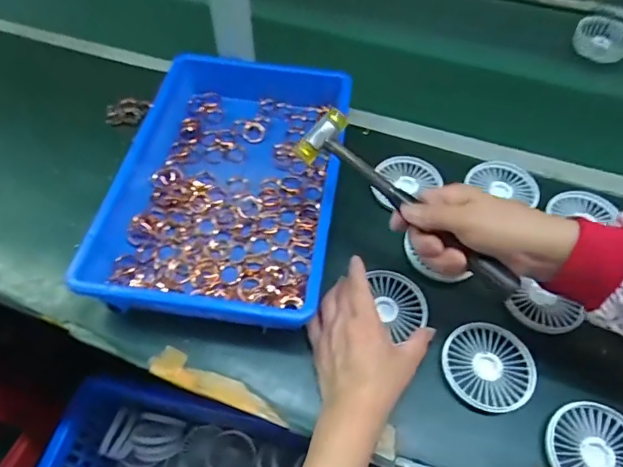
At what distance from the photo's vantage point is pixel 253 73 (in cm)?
61.7

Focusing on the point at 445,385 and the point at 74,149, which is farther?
the point at 74,149

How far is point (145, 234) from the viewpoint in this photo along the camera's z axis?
53.1cm

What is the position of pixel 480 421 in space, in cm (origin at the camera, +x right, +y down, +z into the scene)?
(15.9, 17.7, 43.8)

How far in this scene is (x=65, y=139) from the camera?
2.035 feet

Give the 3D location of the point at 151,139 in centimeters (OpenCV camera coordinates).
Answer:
(-18.7, -10.9, 54.2)

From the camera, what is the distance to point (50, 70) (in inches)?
26.09

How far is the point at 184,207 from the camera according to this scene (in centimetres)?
55.3

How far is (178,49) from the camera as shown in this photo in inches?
29.00

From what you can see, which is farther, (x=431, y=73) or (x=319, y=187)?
(x=431, y=73)

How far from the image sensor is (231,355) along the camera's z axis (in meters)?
0.477

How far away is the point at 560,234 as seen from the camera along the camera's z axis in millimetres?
368

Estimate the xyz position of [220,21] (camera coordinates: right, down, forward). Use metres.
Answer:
(-0.117, -0.273, 0.597)

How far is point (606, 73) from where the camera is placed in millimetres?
731

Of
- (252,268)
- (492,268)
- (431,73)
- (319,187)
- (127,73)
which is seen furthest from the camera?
(431,73)

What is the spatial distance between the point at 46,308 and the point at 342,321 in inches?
12.31

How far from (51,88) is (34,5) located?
10.52 inches

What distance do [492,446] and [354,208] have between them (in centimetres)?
29.5

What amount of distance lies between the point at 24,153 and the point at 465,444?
621 mm

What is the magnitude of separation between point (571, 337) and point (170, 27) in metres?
0.687

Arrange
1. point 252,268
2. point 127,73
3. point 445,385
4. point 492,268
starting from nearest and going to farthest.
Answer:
point 492,268 < point 445,385 < point 252,268 < point 127,73

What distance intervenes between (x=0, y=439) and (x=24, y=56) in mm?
952

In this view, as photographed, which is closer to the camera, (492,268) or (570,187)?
(492,268)
